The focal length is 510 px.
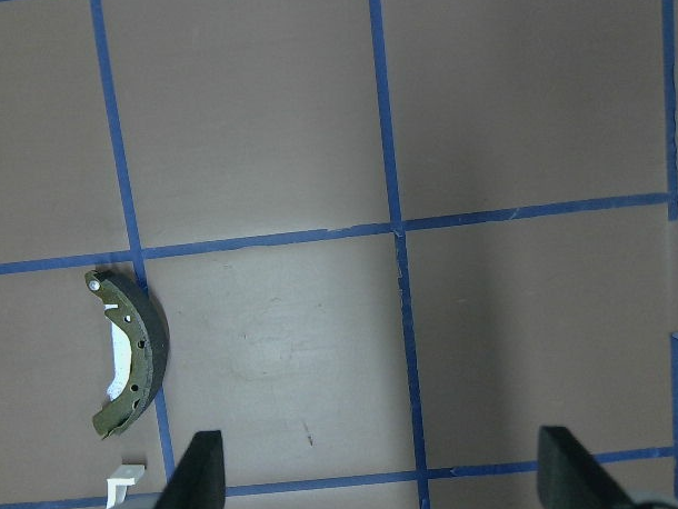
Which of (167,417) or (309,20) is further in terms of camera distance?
(167,417)

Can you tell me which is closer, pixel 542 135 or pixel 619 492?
pixel 619 492

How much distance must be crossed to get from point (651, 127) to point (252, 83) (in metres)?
0.348

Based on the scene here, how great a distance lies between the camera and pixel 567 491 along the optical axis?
0.415 ft

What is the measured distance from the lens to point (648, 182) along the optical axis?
0.449 meters

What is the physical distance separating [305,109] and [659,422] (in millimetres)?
436

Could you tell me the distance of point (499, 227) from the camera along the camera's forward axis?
458mm

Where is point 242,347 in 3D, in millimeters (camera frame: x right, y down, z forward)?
(-90, 87, 482)

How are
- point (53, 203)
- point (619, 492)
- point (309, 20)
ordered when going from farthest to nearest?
point (53, 203) → point (309, 20) → point (619, 492)

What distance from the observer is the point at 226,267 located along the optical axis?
47.2 cm

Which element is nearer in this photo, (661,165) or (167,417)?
(661,165)

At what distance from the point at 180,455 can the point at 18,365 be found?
0.177m

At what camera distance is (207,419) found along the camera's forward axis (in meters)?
0.493

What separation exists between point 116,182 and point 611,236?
1.465ft

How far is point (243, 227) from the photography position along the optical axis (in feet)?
1.529

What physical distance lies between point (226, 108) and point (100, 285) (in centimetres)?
19.2

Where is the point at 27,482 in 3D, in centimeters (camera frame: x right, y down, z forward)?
(-30.9, 22.7, 50.8)

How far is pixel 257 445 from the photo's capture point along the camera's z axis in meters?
0.495

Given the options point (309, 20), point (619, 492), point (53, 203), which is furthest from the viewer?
point (53, 203)

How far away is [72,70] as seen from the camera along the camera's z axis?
1.481 ft

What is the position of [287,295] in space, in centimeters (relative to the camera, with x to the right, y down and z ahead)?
(-4.8, 3.7, 47.3)

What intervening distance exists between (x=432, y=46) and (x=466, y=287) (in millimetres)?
213

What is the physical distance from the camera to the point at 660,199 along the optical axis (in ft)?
1.477
